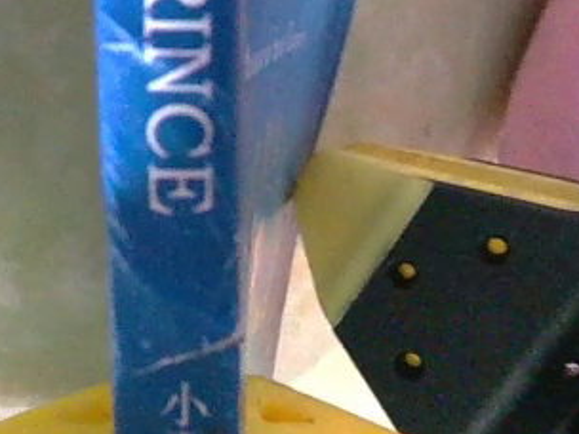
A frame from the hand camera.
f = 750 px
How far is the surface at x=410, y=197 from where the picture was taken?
Approx. 14.9 centimeters.
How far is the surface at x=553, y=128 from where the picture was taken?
Approx. 24.3 centimeters.
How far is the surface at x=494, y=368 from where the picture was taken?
Approx. 14.4 centimeters.
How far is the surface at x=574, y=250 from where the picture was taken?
Approx. 13.8 centimeters.
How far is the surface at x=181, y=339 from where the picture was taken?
Approx. 5.1 centimeters.
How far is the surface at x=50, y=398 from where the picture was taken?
Approx. 16.6 centimeters.
